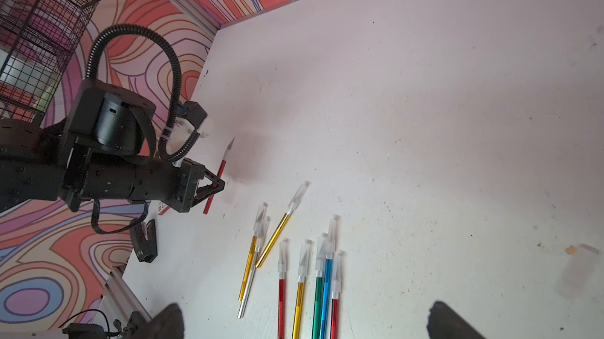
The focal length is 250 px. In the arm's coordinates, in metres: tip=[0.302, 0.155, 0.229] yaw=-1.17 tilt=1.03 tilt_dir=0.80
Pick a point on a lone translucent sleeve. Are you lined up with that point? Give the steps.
Lone translucent sleeve: at (578, 272)
Going straight down, the gripper lands at: (423, 308)
Gap right in the image ≈ 0.126 m
Gap up in the image ≈ 0.028 m
Image right, in the arm's axes = (cos(yaw), sin(yaw)) = (cos(-1.17), sin(-1.17)) = (0.390, -0.921)
Image up, in the arm's axes = (-sin(yaw), cos(yaw)) = (0.921, 0.390)
Move = gap right × image right + gap up × image up = 0.126 × (0.390, -0.921) + 0.028 × (0.921, 0.390) = (0.075, -0.105) m
New position = tip + move = (0.302, 0.155) + (0.075, -0.105) = (0.377, 0.050) m
Length of the move = √(0.075² + (-0.105)²) = 0.129 m
Lined up (within 0.02 m)? 0.129 ≥ 0.02, so no
